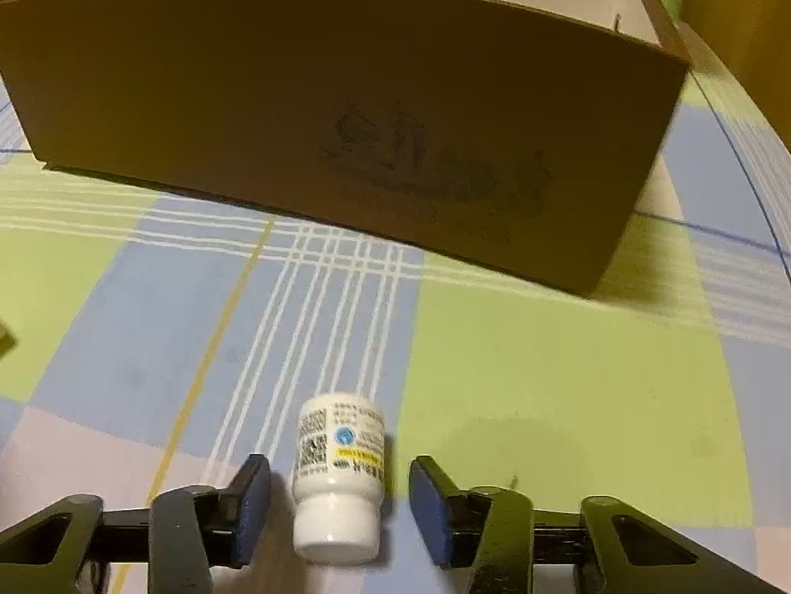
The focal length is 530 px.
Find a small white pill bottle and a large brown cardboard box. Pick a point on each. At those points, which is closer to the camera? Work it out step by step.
Small white pill bottle: pixel (340, 473), depth: about 12.7 cm
Large brown cardboard box: pixel (340, 120), depth: about 19.2 cm
Depths: 12.7 < 19.2
Closer: small white pill bottle
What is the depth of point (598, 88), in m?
0.140
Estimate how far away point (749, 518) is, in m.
0.146
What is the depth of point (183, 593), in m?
0.063
